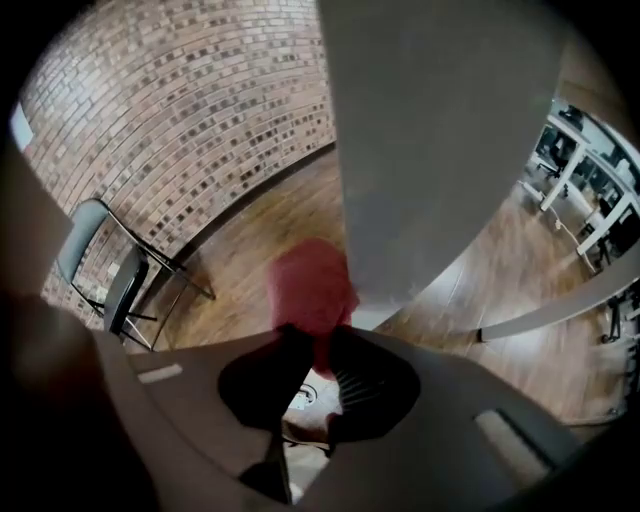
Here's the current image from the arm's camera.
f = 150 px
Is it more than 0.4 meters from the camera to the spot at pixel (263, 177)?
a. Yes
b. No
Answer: a
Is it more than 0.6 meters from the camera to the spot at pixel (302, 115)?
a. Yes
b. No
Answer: a
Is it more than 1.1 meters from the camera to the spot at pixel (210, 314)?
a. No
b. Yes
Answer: a
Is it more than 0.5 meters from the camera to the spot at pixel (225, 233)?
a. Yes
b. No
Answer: a
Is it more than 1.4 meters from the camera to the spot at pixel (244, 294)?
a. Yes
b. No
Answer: b
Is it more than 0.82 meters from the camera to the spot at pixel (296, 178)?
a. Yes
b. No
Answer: a
